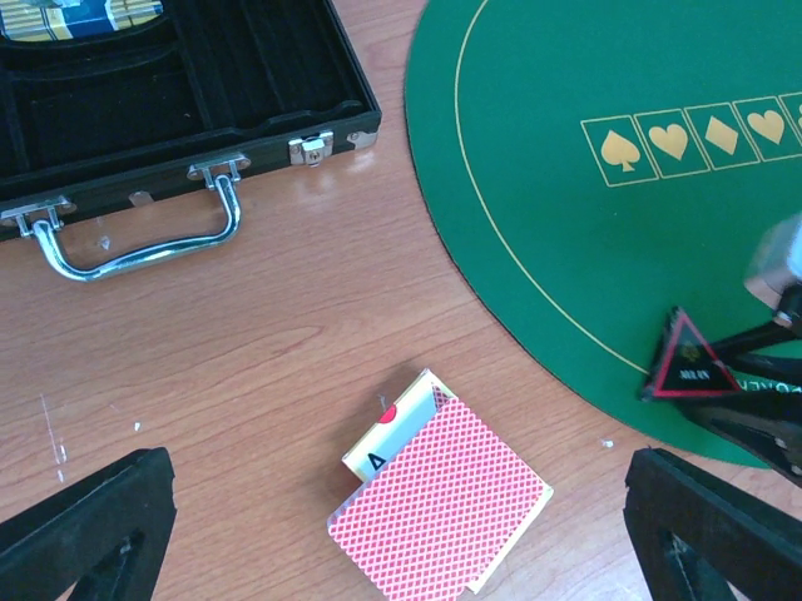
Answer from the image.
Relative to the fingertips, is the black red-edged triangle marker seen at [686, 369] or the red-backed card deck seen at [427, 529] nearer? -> The red-backed card deck
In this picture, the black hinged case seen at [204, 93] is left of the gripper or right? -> Left
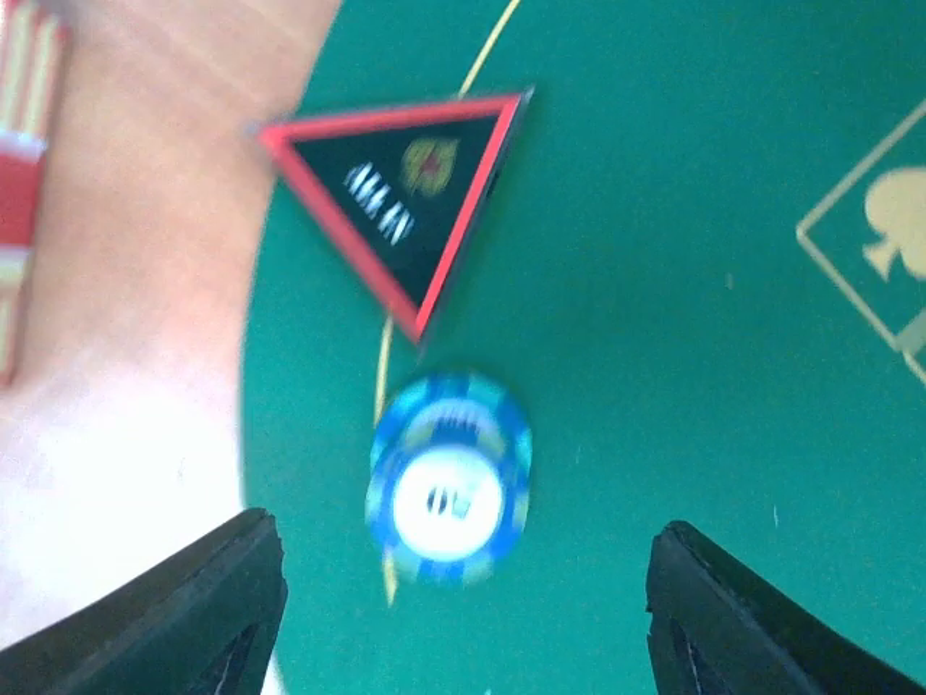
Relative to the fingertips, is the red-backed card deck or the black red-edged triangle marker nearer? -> The black red-edged triangle marker
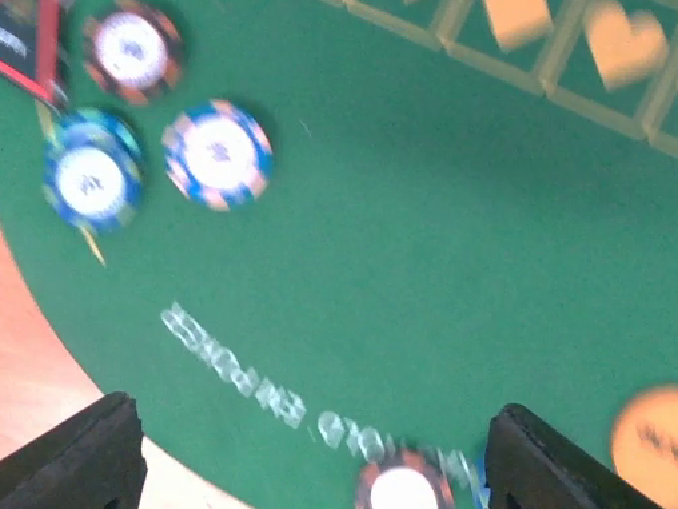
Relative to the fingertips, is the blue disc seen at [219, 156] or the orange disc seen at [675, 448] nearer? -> The blue disc
